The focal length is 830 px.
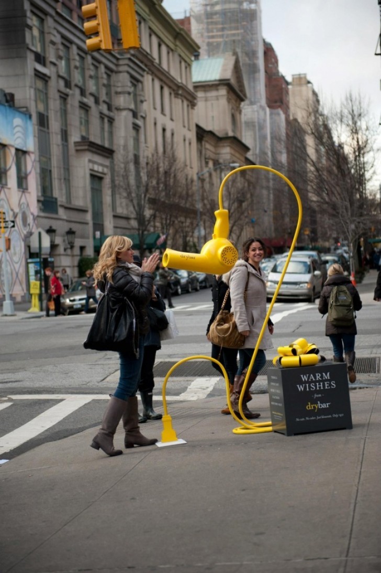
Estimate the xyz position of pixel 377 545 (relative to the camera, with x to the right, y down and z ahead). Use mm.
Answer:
(991, 1374, 4391)

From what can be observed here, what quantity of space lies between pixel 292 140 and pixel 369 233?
14.0 m

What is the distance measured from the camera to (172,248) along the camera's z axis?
5850cm

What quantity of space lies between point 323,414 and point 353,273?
34.4 m

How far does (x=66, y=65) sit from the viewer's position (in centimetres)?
4953

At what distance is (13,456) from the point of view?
8016mm

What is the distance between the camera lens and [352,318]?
38.2ft

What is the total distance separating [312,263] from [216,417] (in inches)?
974

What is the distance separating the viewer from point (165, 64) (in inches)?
2948

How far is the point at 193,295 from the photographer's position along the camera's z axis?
4400cm

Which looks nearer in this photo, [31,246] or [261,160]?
[31,246]

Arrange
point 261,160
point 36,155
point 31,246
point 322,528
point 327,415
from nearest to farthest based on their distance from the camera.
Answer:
point 322,528 → point 327,415 → point 31,246 → point 36,155 → point 261,160

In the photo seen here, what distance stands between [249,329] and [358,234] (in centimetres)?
4224

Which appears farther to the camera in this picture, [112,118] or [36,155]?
[112,118]

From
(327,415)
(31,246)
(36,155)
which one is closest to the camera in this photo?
(327,415)

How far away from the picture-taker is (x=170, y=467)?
21.6 ft

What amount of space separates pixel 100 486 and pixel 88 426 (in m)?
3.28

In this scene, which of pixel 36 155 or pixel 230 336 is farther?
pixel 36 155

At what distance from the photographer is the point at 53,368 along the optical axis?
14.6 meters

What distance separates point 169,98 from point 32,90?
33.3m

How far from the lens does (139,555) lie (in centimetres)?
457

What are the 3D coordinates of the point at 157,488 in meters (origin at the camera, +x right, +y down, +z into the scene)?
(-0.24, 1.45, 5.93)

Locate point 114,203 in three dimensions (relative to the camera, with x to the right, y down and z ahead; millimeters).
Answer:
(-5256, -5707, 57031)
